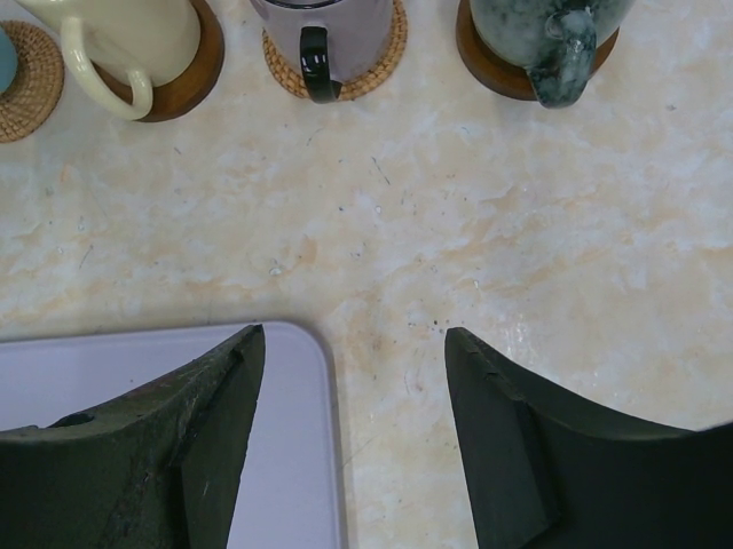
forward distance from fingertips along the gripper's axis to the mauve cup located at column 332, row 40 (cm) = 19
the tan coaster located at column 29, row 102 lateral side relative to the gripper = left
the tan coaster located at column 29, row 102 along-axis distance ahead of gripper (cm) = 24
